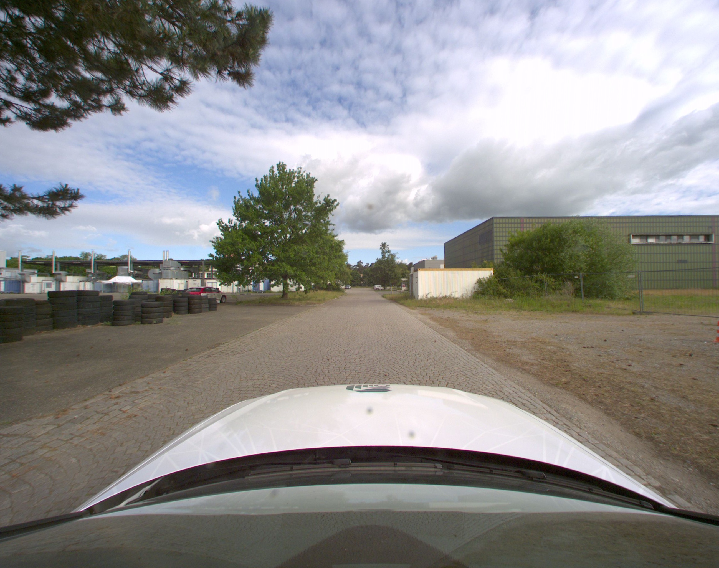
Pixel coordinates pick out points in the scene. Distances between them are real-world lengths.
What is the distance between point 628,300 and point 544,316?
844cm

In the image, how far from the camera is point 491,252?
36.9 meters

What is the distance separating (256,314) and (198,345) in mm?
8004

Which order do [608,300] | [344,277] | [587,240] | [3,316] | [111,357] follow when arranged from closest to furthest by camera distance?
[111,357]
[3,316]
[608,300]
[587,240]
[344,277]

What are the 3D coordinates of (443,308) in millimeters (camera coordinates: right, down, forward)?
(5033, 1620, 17126)

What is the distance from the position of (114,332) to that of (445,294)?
774 inches

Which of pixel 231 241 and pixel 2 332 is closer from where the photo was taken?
pixel 2 332

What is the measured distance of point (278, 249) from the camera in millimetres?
20785

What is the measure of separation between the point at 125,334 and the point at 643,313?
20601 mm

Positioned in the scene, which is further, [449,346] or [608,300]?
[608,300]

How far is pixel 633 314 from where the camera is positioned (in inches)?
478

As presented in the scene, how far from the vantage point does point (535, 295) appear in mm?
19591

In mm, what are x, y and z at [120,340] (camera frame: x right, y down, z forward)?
(-6937, 1614, 7637)

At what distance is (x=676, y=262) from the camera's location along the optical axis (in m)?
35.7

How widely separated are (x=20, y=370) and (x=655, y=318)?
61.8 feet

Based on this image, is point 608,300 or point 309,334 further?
point 608,300

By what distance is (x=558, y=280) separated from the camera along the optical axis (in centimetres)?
2192

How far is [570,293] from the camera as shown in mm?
16741

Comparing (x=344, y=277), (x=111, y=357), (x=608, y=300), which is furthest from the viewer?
(x=344, y=277)

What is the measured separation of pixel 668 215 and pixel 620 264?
27216mm

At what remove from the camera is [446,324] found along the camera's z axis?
10.3 metres

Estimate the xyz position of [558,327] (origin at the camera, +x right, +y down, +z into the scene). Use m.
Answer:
(6.54, 1.51, 9.07)

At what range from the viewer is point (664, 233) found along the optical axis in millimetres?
35481
